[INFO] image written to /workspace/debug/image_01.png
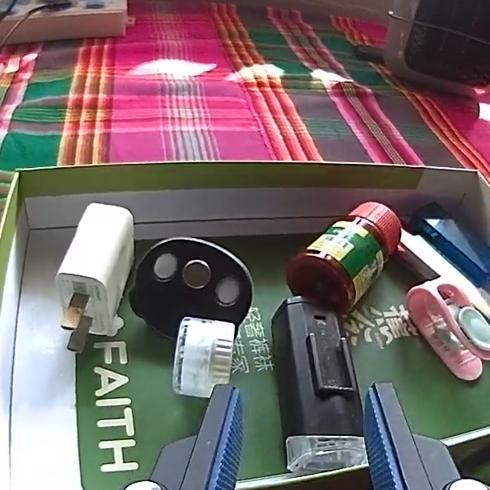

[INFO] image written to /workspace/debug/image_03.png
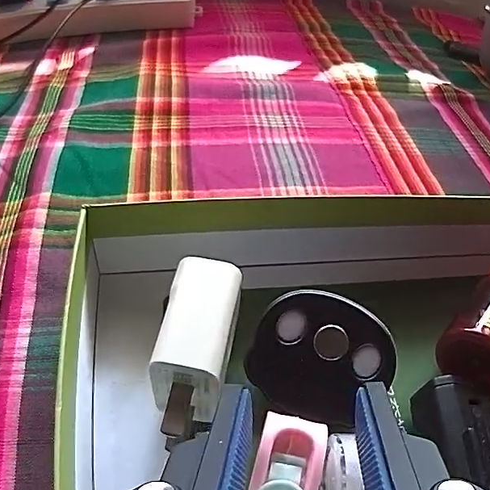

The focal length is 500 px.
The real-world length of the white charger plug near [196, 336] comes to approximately 0.056 m.
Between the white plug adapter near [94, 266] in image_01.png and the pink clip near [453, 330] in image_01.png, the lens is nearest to the white plug adapter.
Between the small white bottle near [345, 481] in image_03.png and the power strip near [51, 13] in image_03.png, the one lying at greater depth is the power strip.
